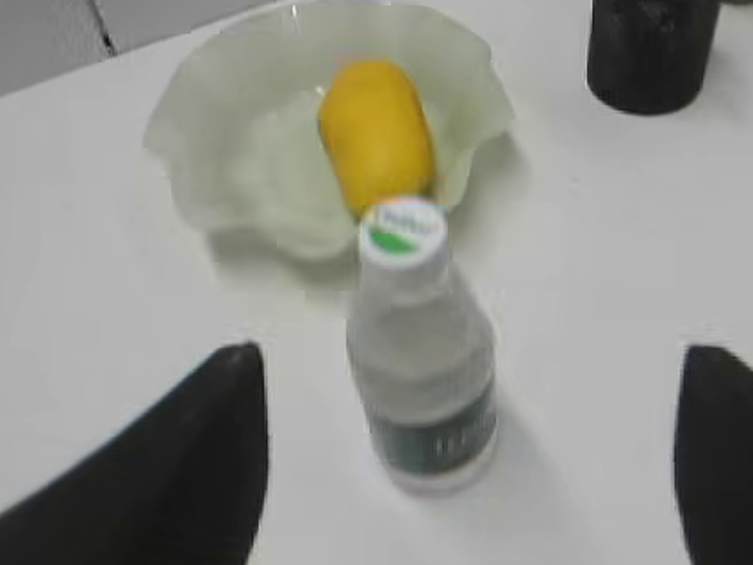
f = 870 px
What depth would a depth sensor at the camera report for the bottle? 12.6 in
Where does the bottle sit, left or right, with respect to the gripper? left
